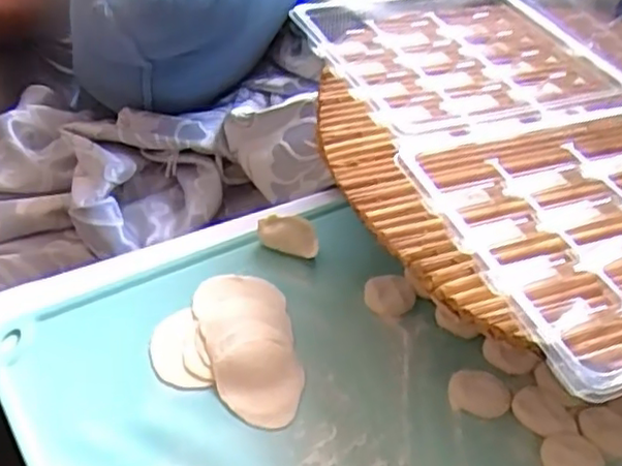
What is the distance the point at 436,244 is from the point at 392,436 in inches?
5.40

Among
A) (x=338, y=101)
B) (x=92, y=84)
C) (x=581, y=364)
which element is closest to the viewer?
(x=581, y=364)

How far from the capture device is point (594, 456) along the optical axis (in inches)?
17.87

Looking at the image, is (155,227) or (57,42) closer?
(155,227)

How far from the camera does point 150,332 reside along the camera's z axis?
0.496 metres

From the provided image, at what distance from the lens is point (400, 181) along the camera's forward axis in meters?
0.467

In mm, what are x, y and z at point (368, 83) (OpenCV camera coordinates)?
(45, -119, 549)

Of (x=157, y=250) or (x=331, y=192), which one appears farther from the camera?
(x=331, y=192)

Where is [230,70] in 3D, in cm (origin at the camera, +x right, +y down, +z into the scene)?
(-8.9, -18.1, 76.9)

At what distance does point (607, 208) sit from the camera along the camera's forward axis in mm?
460

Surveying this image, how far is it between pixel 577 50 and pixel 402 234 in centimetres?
31.0

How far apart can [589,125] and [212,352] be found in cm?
31.4

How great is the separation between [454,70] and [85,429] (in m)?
0.386

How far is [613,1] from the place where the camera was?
73.5 centimetres

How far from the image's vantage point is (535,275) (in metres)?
0.411

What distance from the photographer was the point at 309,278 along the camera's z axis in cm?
55.8

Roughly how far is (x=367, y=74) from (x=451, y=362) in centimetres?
23.5

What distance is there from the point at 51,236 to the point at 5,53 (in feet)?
1.294

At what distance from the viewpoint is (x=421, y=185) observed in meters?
0.468

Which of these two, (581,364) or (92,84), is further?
(92,84)

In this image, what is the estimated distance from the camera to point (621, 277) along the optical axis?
1.354 ft

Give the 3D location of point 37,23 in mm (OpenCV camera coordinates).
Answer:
(-334, -256, 835)

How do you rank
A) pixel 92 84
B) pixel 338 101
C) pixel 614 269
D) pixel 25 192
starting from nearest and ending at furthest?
pixel 614 269, pixel 338 101, pixel 25 192, pixel 92 84
